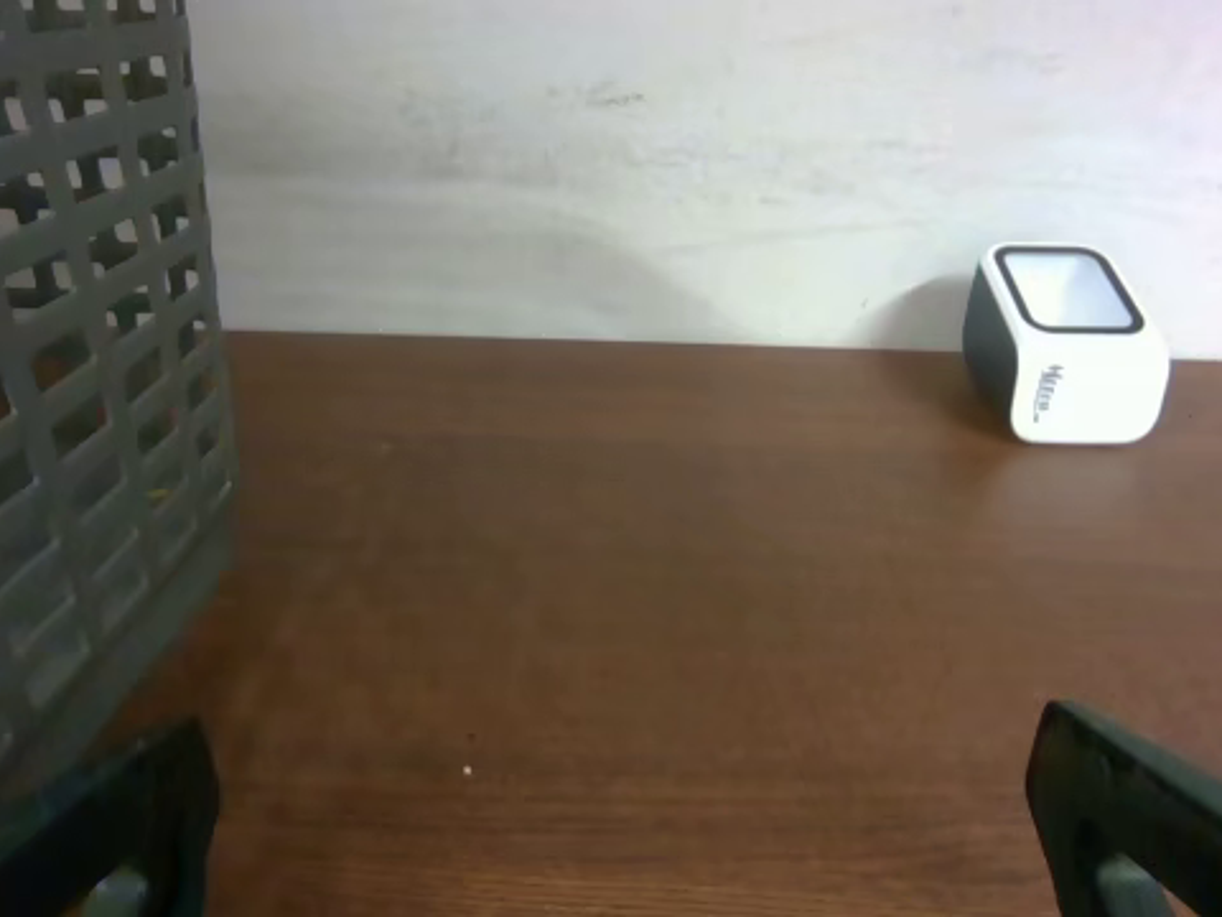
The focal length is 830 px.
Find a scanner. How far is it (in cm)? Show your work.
Position in the image: (1065, 345)
Edge pixels: (963, 343), (1164, 343)
Size in pixels = 1164 - 963 = 201 px
Real size: about 11.9 cm
Distance from the camera = focal length * real size / size in pixels = 830 * 11.9 / 201 = 49.1 cm
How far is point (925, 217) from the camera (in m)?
0.579
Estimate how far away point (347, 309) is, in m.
0.643
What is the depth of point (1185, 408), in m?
0.553
